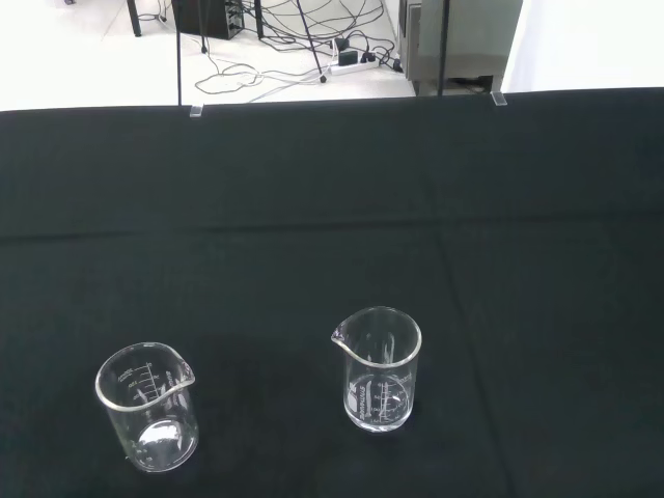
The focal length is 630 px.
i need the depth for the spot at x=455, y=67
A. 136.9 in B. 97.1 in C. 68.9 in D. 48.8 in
B. 97.1 in

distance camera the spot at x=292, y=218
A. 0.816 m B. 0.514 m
A. 0.816 m

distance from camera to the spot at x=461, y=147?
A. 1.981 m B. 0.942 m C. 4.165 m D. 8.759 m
B. 0.942 m

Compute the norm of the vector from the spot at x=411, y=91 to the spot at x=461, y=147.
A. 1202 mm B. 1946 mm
B. 1946 mm

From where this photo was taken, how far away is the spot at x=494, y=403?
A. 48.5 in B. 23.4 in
B. 23.4 in

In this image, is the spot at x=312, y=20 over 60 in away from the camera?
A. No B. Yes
B. Yes

